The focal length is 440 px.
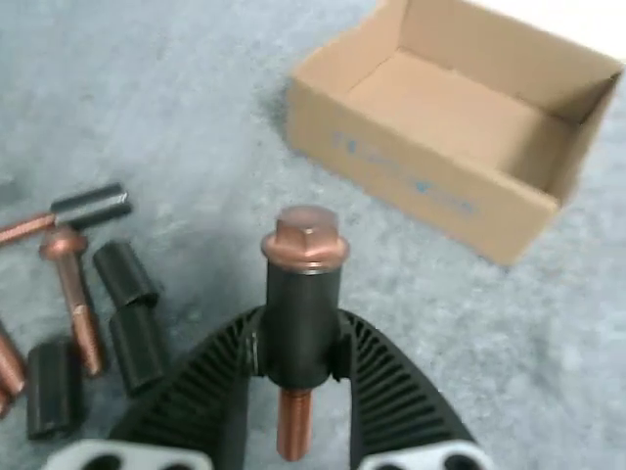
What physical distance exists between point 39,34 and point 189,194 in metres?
0.194

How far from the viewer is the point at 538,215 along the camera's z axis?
0.661 ft

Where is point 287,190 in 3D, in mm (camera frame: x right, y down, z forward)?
(-22, -26, 253)

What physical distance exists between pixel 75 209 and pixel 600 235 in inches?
11.14

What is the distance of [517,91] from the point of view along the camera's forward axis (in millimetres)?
314

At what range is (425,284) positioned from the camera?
22.5cm

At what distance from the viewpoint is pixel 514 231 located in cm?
21.5

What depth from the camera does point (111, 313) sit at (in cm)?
20.0

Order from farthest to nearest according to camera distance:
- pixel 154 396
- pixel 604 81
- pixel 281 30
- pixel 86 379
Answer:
pixel 281 30 → pixel 604 81 → pixel 86 379 → pixel 154 396

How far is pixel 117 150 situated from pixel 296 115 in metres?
0.107

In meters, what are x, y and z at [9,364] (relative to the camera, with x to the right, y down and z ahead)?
(-0.126, 0.052, 0.176)

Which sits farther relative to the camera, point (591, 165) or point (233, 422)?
point (591, 165)

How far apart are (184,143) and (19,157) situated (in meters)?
0.090

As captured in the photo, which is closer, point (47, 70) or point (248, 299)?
point (248, 299)

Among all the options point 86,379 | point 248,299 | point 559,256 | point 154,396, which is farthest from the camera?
point 559,256

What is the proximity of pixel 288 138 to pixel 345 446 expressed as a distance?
0.172 metres

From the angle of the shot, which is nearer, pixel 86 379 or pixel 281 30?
pixel 86 379

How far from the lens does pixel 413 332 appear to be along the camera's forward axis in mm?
208

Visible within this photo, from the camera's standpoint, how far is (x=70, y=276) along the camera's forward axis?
0.200m

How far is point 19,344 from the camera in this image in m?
0.188

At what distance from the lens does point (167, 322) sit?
0.200 metres

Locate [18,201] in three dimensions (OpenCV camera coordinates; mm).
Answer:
(-160, -18, 231)

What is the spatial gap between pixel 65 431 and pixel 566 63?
0.335 meters
